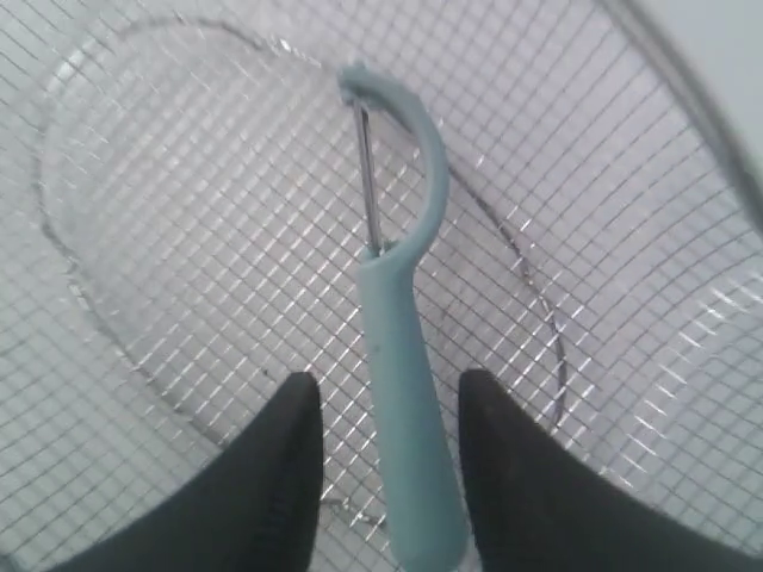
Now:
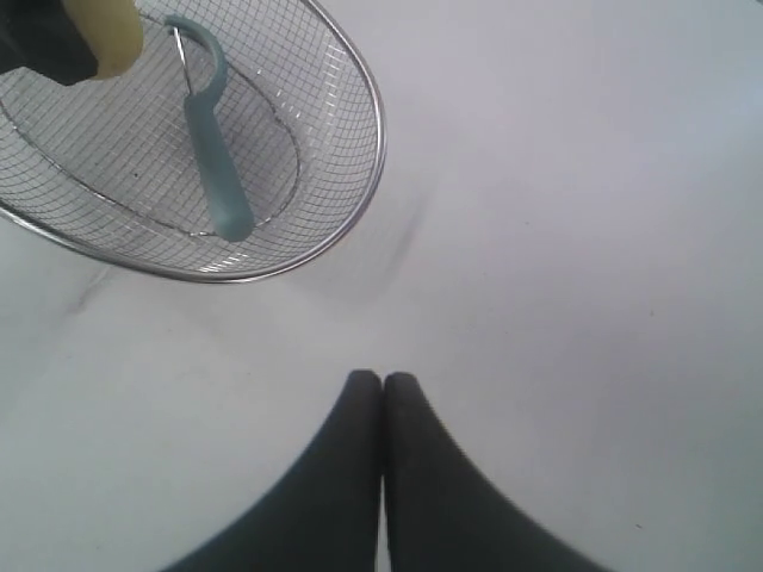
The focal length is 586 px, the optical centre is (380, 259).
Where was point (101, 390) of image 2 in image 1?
out of view
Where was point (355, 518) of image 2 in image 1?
on the gripper
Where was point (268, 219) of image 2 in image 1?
hidden
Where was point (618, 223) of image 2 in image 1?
out of view
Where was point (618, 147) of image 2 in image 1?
out of view
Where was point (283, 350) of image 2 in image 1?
out of view
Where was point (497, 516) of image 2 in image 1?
on the gripper
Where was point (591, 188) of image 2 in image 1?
out of view
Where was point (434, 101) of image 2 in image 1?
out of view
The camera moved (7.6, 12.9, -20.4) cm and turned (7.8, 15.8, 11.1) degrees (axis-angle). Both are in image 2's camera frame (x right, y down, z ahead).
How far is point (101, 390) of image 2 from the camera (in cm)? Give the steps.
Same point in image 1: out of view, so can't triangulate
Estimated depth ≈ 34.8 cm
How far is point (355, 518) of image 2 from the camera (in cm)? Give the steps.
Same point in image 1: it moves with the camera, so can't triangulate
Estimated depth ≈ 7.0 cm
